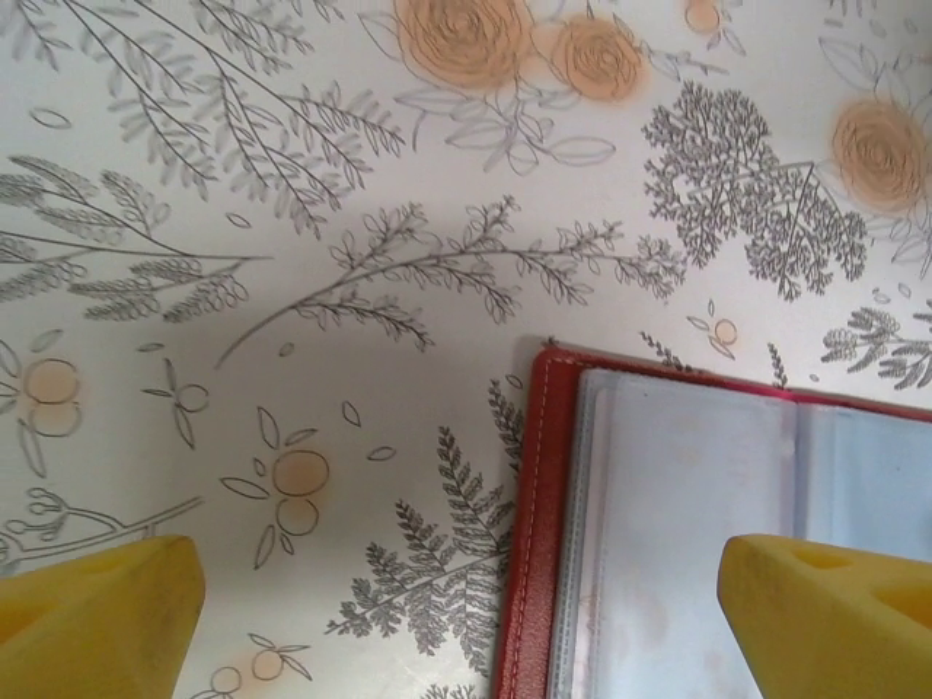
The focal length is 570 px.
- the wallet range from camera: 157 millimetres.
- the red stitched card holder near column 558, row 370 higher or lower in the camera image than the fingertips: Higher.
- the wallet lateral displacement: Right 48 millimetres.
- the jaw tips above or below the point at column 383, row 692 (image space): Above.
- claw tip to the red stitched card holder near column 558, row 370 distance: 70 millimetres.
